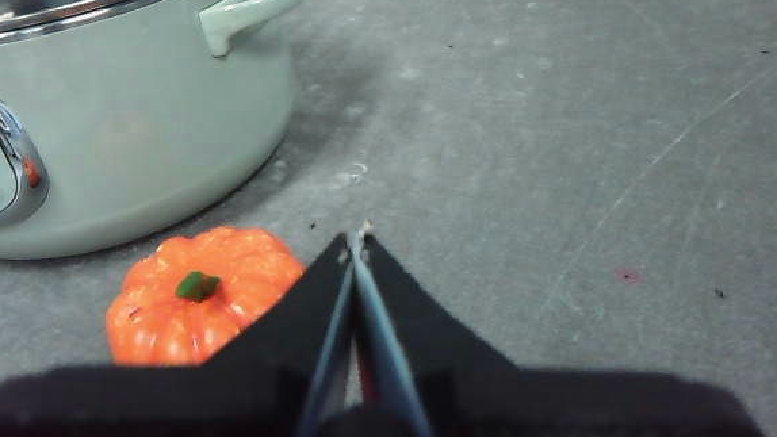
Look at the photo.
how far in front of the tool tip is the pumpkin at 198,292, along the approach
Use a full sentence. The forward offset of the pumpkin at 198,292 from the gripper's fingertips along the approach axis is 7.5 cm.
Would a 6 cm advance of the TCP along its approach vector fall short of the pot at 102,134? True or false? True
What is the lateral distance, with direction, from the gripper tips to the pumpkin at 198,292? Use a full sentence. The sideways correction needed to align the end effector with the pumpkin at 198,292 is 5.8 cm left.
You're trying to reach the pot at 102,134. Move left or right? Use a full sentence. Horizontally, the pot at 102,134 is offset from the gripper to the left.
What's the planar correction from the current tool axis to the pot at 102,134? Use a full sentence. To center the pot at 102,134 on the tool axis, the gripper moves 11.7 cm left and 3.3 cm down.
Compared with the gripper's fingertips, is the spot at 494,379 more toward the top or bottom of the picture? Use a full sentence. The spot at 494,379 is closer to the bottom edge than the gripper's fingertips.
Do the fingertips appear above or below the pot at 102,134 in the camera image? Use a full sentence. In the camera image, the fingertips are below the pot at 102,134.
